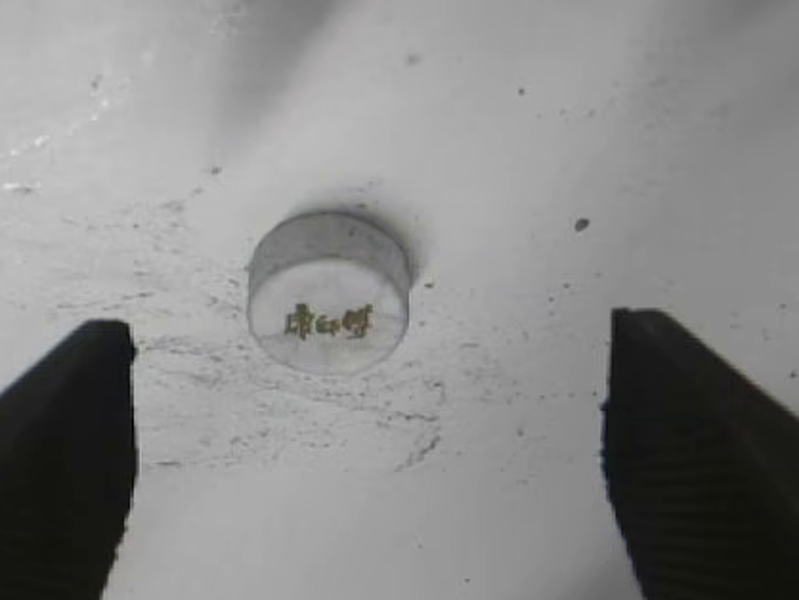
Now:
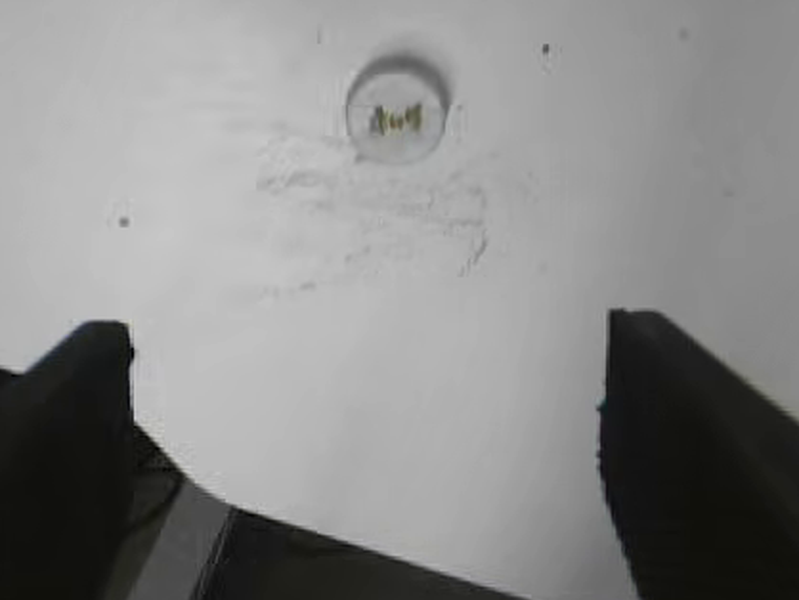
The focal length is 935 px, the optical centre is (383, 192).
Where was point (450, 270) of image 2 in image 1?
[382, 463]
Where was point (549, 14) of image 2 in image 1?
[596, 182]
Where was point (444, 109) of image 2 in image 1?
[406, 301]
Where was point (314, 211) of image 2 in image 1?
[189, 384]
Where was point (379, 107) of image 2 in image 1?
[302, 305]
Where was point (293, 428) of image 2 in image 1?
[146, 596]
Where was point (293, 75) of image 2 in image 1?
[164, 217]
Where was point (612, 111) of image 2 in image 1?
hidden
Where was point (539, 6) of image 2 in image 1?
[583, 171]
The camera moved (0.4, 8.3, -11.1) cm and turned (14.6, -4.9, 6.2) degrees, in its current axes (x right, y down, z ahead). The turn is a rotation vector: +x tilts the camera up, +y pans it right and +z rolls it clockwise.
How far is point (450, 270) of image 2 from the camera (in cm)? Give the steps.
In image 1: (382, 463)
Lens distortion: small
Corrected for the turn = (382, 463) rotated by (-14.6, 4.9, -6.2) degrees = (514, 744)
Parallax in y = 744 − 270 = 474 px
Pixels from centre = 744 − 192 = 552 px
Depth = (focal length × move down − pixels from centre × move ahead) / parallax = (935 × 8.3 − 552 × (-11.1)) / 474 = (7760.5 − (-6127.2)) / 474 = 13887.7 / 474 = 29.3 cm
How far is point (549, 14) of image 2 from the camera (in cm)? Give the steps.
In image 1: (596, 182)
Lens distortion: small
Corrected for the turn = (596, 182) rotated by (-14.6, 4.9, -6.2) degrees = (700, 398)
Parallax in y = 398 − 14 = 384 px
Pixels from centre = 398 − 192 = 206 px
Depth = (focal length × move down − pixels from centre × move ahead) / parallax = (935 × 8.3 − 206 × (-11.1)) / 384 = (7760.5 − (-2286.6)) / 384 = 10047.1 / 384 = 26.2 cm
